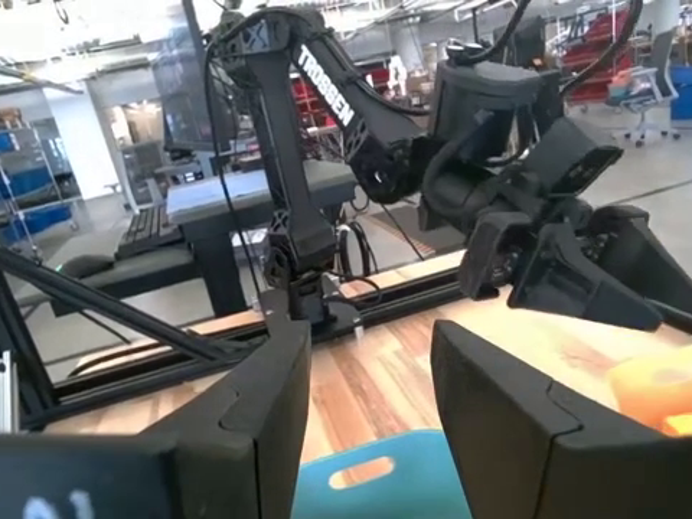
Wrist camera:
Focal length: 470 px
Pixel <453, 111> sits 365 millimetres from the camera.
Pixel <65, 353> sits 2691 millimetres from the camera.
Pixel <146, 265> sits 947 millimetres from the camera.
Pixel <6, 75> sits 4121 millimetres from the camera.
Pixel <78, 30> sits 4172 millimetres from the camera.
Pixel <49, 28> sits 4088 millimetres from the camera.
